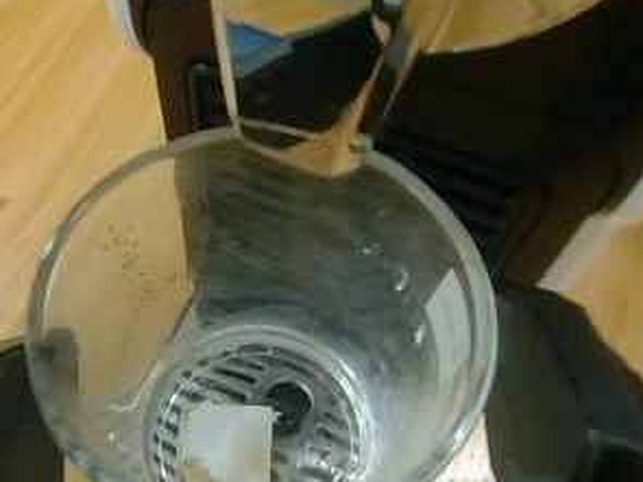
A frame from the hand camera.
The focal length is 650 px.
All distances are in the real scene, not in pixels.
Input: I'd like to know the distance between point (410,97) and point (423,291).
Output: 3.1 cm
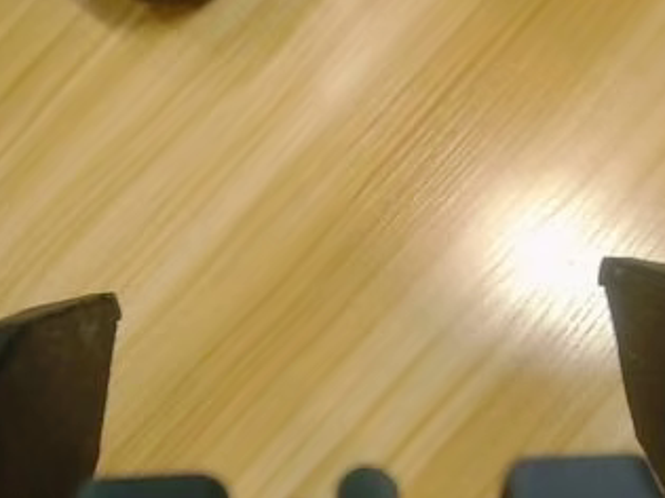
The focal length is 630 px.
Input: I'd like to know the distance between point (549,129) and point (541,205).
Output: 3.4 cm
